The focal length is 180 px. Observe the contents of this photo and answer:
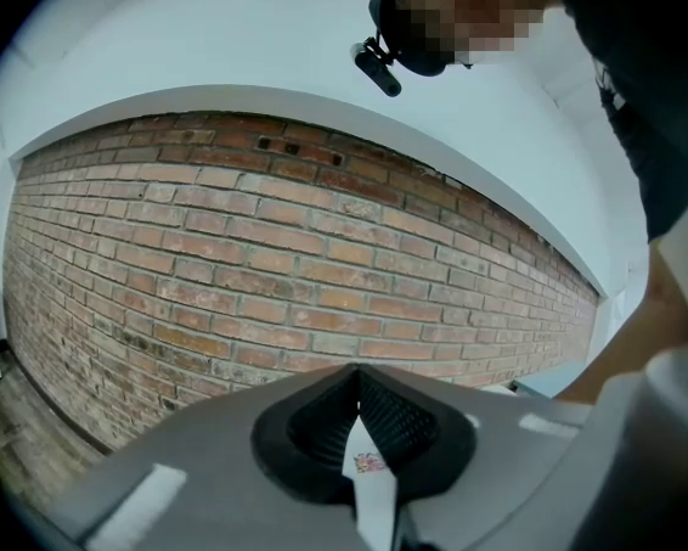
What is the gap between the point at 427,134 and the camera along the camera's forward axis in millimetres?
312

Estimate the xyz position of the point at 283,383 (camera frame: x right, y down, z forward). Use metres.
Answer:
(-0.029, 0.050, 0.077)

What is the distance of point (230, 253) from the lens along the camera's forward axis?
386mm

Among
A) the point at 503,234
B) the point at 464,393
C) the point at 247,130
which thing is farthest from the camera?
the point at 503,234

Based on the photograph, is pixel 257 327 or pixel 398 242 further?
pixel 398 242

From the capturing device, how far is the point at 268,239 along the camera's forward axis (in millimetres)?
400

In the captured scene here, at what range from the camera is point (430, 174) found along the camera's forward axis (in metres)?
0.464

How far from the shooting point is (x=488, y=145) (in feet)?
1.132

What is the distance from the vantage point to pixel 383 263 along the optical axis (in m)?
0.447

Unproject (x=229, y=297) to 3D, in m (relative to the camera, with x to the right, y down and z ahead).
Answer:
(-0.263, 0.049, 0.387)

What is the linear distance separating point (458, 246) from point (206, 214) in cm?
68.1

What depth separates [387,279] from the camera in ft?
1.475

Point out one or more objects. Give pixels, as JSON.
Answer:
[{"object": "small white packet", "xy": [371, 483]}]

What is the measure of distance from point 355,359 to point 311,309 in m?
0.170

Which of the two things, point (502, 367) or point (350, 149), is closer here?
point (350, 149)

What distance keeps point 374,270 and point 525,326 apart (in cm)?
75.9

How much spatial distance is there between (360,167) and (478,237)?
0.429 m

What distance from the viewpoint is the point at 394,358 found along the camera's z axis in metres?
0.458
